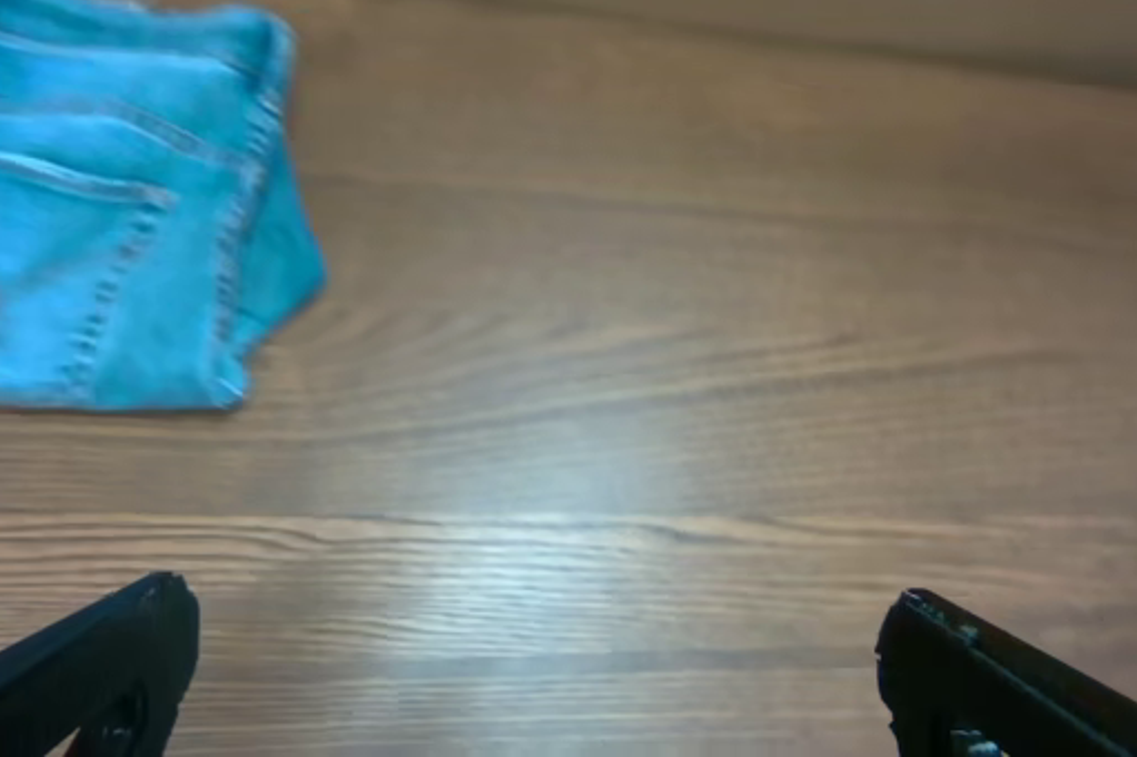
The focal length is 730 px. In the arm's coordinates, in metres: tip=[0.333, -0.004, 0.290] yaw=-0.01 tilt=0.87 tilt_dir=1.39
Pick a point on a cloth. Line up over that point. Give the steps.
Cloth: at (74, 248)
Going straight down, the gripper lands at: (425, 646)
Gap right in the picture ~ -0.190 m
Gap up in the picture ~ 0.183 m
Picture right, in the arm's axes = (cos(yaw), sin(yaw)) = (cos(-0.01), sin(-0.01)) = (1.000, -0.010)
Picture up, in the arm's axes = (-sin(yaw), cos(yaw)) = (0.010, 1.000)
Move = gap right * picture right + gap up * picture up = -0.190 * (1.000, -0.010) + 0.183 * (0.010, 1.000) = (-0.188, 0.185) m
New position = tip + move = (0.333, -0.004) + (-0.188, 0.185) = (0.145, 0.181) m
Length of the move = sqrt((-0.188)**2 + 0.185**2) = 0.264 m
Already lined up (within 0.02 m)? 0.264 >= 0.02, so no
